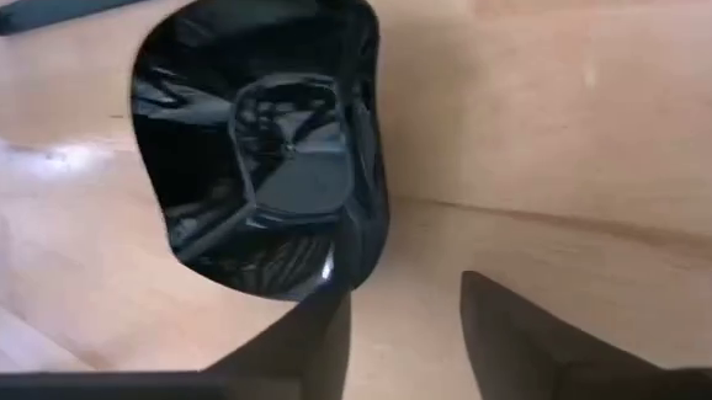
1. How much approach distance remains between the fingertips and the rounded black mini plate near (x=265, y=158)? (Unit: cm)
Approx. 0.6 centimetres.
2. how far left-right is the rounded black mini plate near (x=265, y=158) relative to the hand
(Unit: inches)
Around 1.5 inches left.
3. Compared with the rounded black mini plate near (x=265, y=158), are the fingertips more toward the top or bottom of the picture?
The fingertips are nearer the bottom of the picture than the rounded black mini plate near (x=265, y=158).
